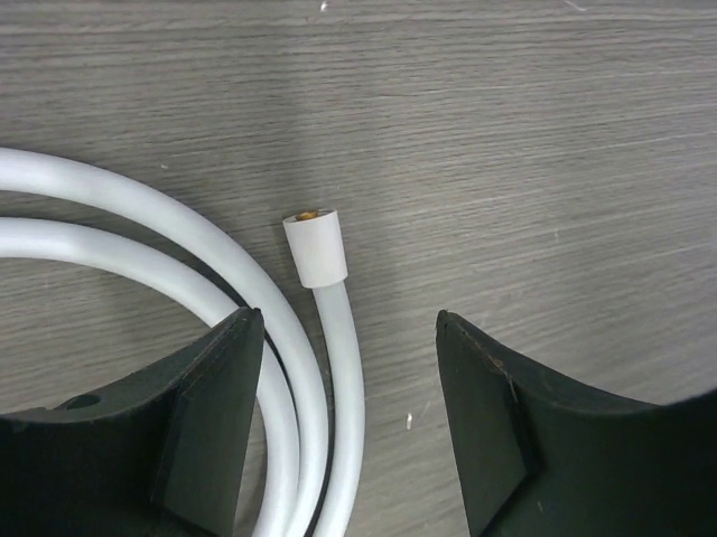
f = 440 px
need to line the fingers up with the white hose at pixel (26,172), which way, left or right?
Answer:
Left
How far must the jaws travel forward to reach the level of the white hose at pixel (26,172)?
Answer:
0.04 meters
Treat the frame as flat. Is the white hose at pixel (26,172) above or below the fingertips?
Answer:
Above
